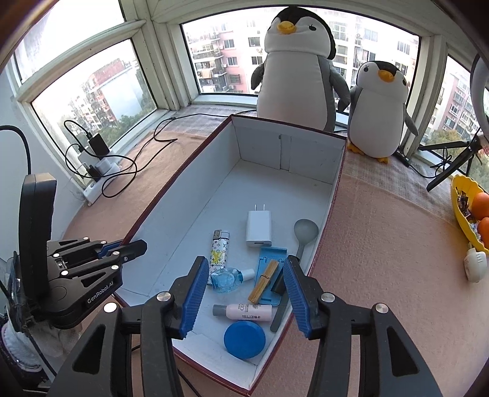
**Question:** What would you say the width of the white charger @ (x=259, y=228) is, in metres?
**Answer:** 0.033 metres

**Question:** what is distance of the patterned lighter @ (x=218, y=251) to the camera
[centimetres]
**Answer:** 25.4 centimetres

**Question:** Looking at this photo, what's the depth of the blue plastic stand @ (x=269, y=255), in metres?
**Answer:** 0.250 metres

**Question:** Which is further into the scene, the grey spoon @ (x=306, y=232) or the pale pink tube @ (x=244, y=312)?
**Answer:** the grey spoon

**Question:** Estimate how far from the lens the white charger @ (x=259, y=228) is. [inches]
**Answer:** 10.0 inches

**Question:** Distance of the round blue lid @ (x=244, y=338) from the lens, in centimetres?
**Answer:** 18.5 centimetres

